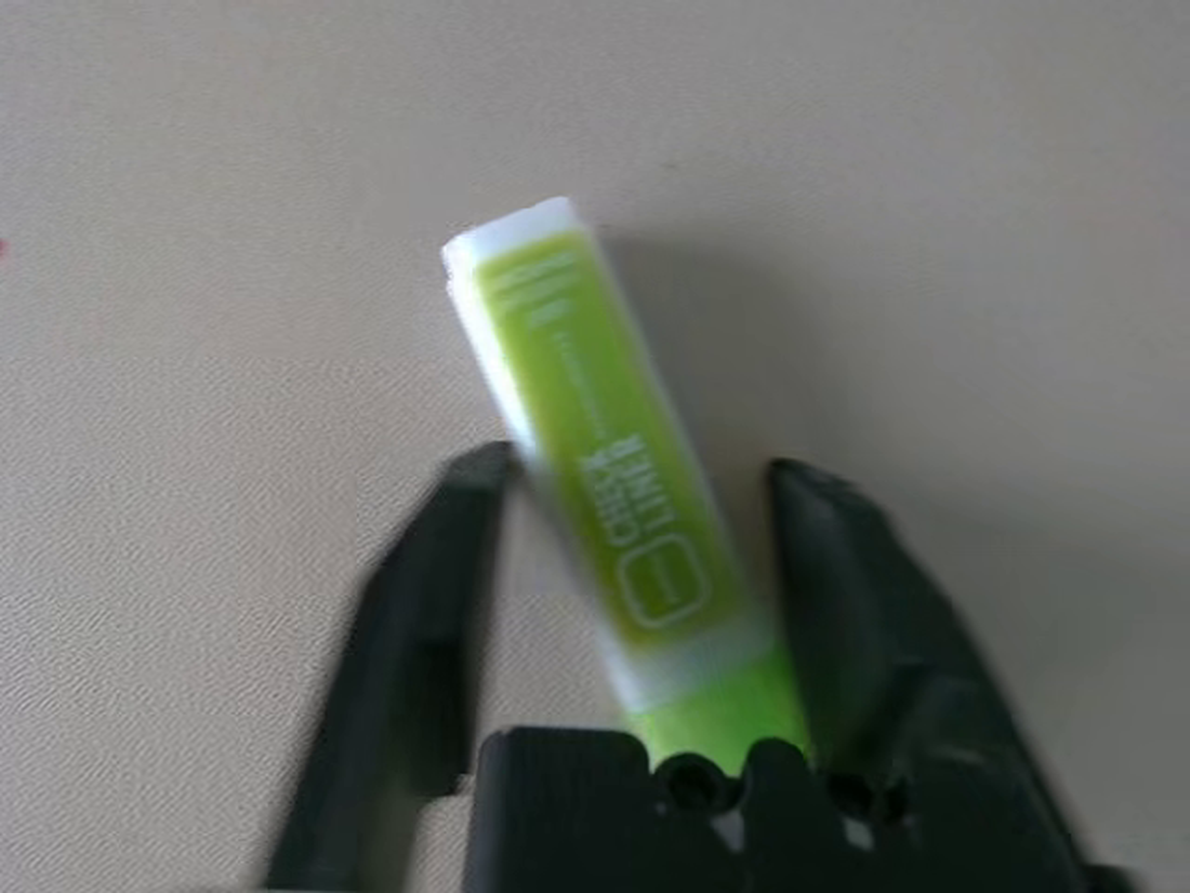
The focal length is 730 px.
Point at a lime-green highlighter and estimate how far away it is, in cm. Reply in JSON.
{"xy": [696, 655], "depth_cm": 10.4}
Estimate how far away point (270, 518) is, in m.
0.129
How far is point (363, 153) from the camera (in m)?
0.134
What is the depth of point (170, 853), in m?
0.122
